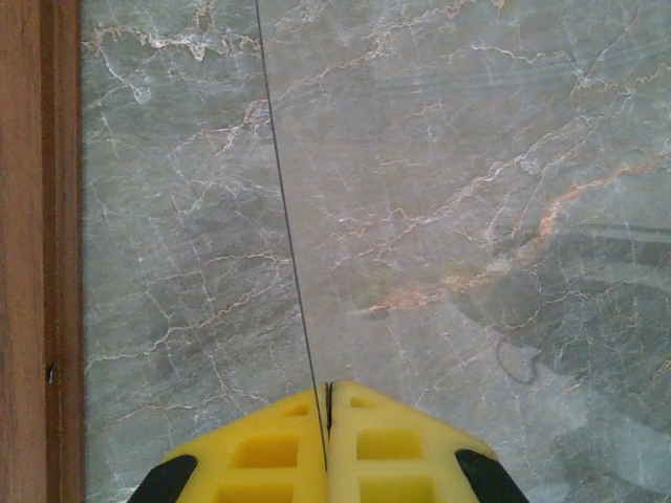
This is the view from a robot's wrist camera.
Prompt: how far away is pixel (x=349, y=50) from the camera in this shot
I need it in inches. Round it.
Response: Maybe 6 in.

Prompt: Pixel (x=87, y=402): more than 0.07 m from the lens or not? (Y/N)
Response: Y.

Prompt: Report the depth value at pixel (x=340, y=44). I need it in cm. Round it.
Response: Somewhere near 16 cm.

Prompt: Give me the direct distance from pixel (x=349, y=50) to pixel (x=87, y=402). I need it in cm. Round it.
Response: Around 16 cm.

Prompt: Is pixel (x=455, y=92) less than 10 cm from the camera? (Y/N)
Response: N.

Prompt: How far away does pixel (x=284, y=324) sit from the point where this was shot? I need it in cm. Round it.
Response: The depth is 16 cm.

